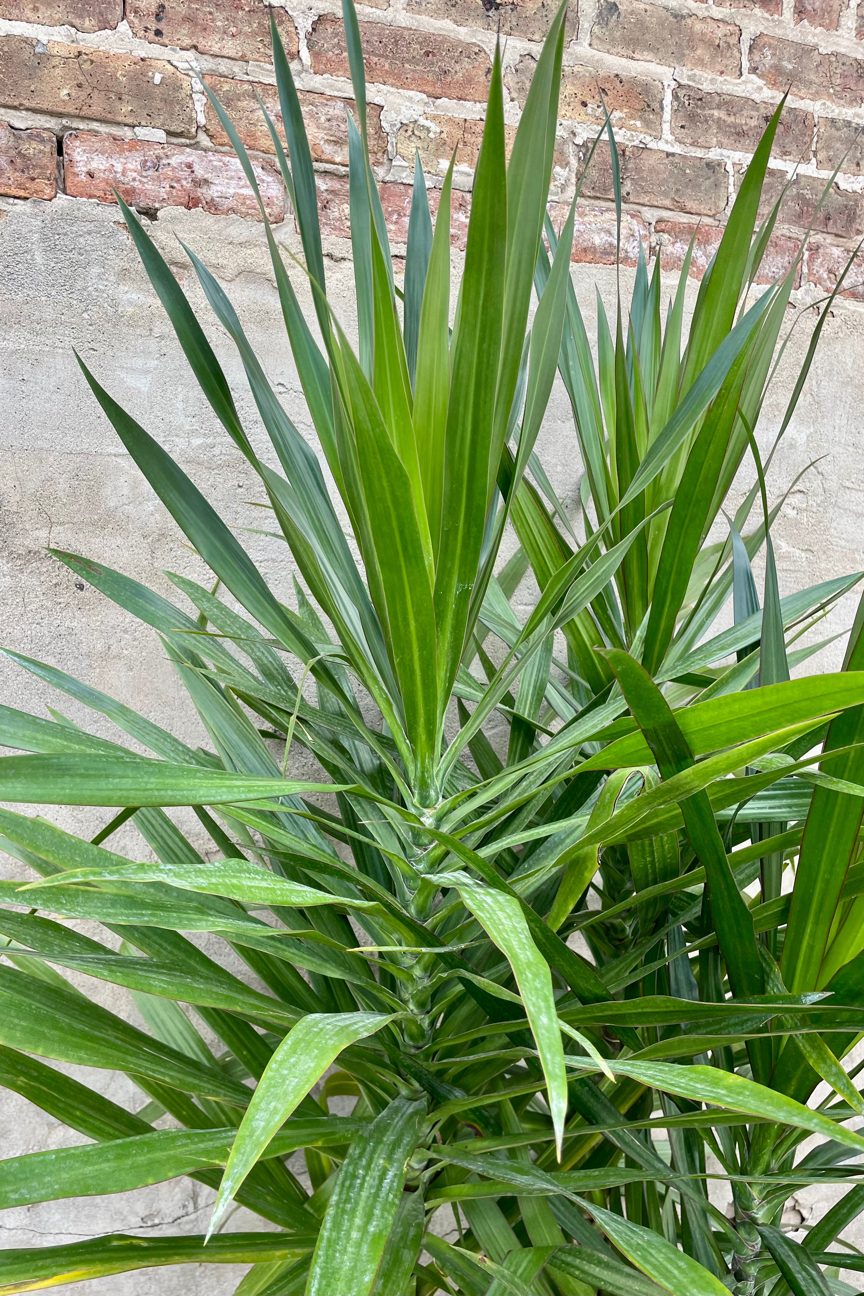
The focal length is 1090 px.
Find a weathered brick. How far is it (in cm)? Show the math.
Location: (165, 175)
Edges: (64, 160), (281, 196)
Size in the image = sqrt((281 - 64)^2 + (196 - 160)^2) = 220 px
Real size ≈ 21.3 cm
Depth = focal length * real size / size in the image = 1090 * 21.3 / 220 = 105.5 cm
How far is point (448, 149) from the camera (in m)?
1.129
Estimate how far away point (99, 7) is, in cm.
103.3
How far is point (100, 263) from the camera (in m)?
1.038
